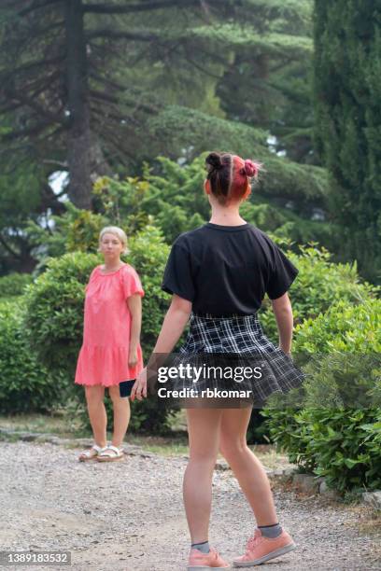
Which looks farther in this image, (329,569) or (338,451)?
(338,451)

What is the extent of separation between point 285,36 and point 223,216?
79.7 ft

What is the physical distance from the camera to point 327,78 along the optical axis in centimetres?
2235

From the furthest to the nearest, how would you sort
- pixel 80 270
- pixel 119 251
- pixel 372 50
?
pixel 372 50 > pixel 80 270 > pixel 119 251

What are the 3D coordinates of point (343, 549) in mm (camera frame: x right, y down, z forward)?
(716, 1237, 7155)

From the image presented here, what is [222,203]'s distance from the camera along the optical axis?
6.47 m

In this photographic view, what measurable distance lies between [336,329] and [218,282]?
3.43m

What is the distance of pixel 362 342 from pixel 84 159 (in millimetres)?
22284

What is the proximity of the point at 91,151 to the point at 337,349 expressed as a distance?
2431 cm

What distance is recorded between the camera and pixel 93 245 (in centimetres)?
1958

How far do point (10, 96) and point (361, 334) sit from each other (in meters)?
23.2

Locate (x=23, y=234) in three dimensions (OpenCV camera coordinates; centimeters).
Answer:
(-412, -126, 3770)

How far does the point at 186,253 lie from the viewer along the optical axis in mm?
6212

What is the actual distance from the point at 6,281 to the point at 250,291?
22985mm

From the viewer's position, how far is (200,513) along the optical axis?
6.34 metres

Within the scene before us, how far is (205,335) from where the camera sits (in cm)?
634

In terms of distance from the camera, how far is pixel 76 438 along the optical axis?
46.5 feet

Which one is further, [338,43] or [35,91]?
[35,91]

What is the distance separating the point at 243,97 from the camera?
114ft

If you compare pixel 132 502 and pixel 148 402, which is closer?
pixel 132 502

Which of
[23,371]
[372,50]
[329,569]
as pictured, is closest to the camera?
[329,569]

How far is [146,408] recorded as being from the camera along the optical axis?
1455cm

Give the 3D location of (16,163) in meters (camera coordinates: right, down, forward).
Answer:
(-3.63, -2.54, 31.77)
